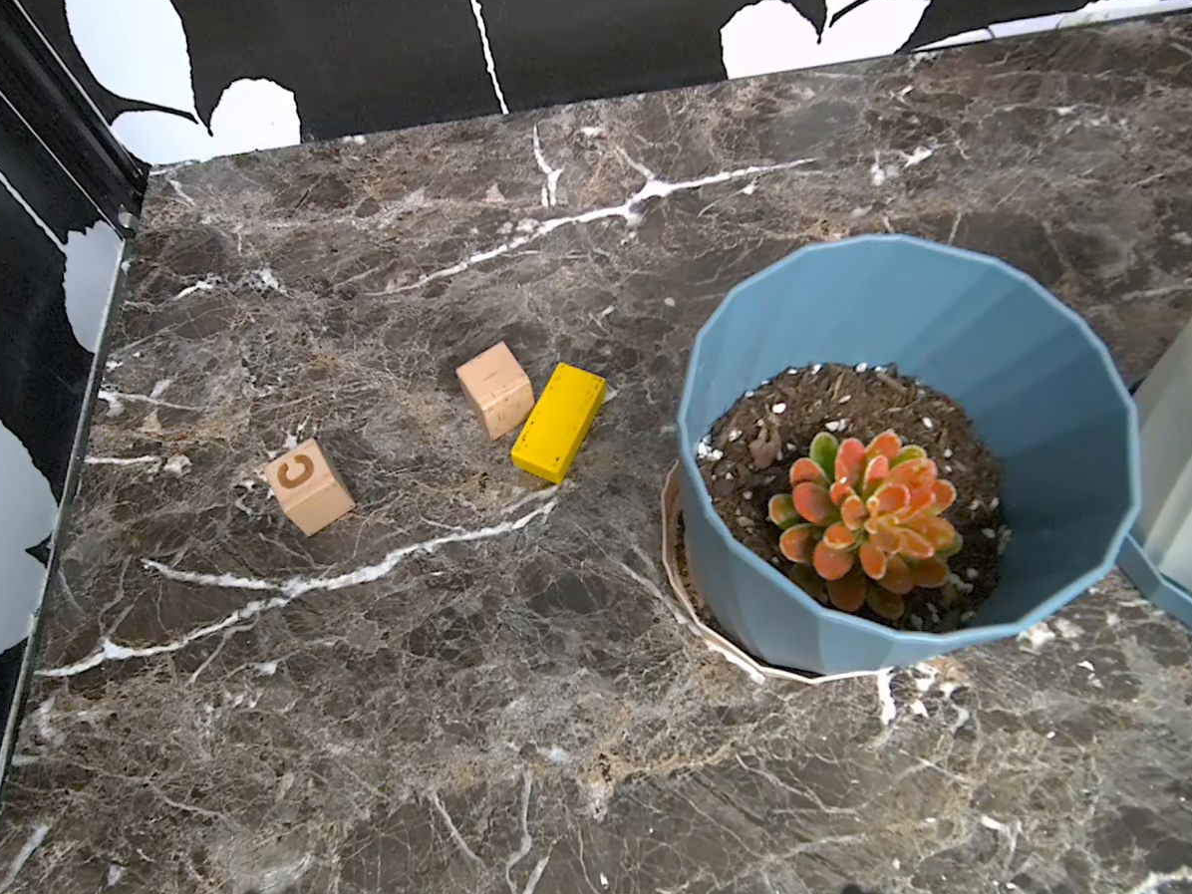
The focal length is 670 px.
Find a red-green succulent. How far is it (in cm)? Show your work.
Location: (866, 541)
Endpoints: (790, 479), (945, 565)
Apparent size = √((945 − 790)² + (565 − 479)²) = 177 px
Physical size ≈ 5.9 cm
Distance from the camera = focal length × physical size ÷ apparent size = 670 × 5.9 ÷ 177 = 22.3 cm
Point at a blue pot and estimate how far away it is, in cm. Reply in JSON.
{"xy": [919, 308], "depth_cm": 25.2}
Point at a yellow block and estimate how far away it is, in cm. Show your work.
Location: (553, 433)
Endpoints: (533, 474), (584, 371)
Apparent size = √((584 − 533)² + (474 − 371)²) = 115 px
Physical size ≈ 6.1 cm
Distance from the camera = focal length × physical size ÷ apparent size = 670 × 6.1 ÷ 115 = 35.5 cm
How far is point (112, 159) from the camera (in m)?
0.488
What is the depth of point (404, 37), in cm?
44.6
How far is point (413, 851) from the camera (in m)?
0.296
